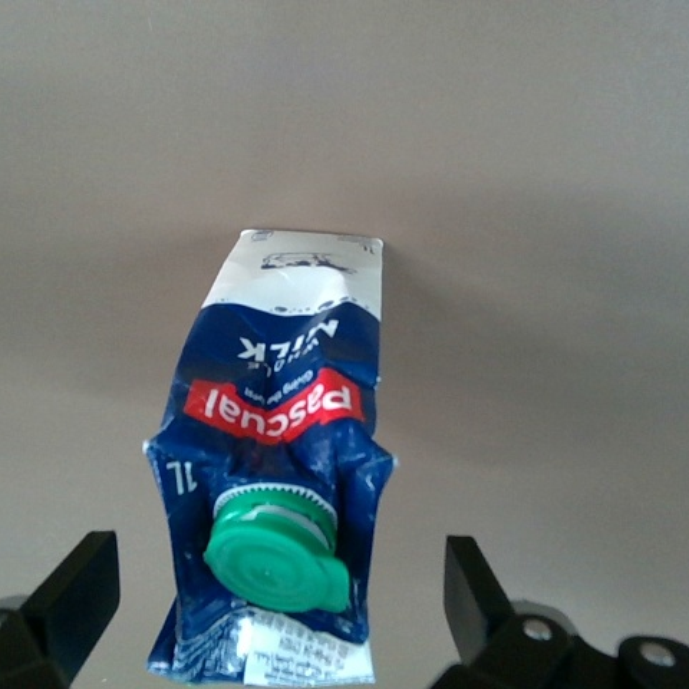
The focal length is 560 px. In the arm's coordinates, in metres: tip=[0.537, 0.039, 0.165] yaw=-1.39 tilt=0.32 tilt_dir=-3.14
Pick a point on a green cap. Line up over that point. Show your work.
Green cap: pixel (274, 550)
Spot straight below the gripper: (287, 548)
Offset right in the image ≈ 0.001 m
Offset up in the image ≈ 0.028 m
Image right, in the arm's axes = (cos(yaw), sin(yaw)) = (cos(-1.39), sin(-1.39)) = (0.180, -0.984)
Image up, in the arm's axes = (-sin(yaw), cos(yaw)) = (0.984, 0.180)
Move = offset right × image right + offset up × image up = 0.001 × (0.180, -0.984) + 0.028 × (0.984, 0.180) = (0.028, 0.004) m
New position = tip + move = (0.537, 0.039) + (0.028, 0.004) = (0.565, 0.043) m
Distance to move = √(0.028² + 0.004²) = 0.028 m
Lined up already (within 0.02 m)? 0.028 ≥ 0.02, so no
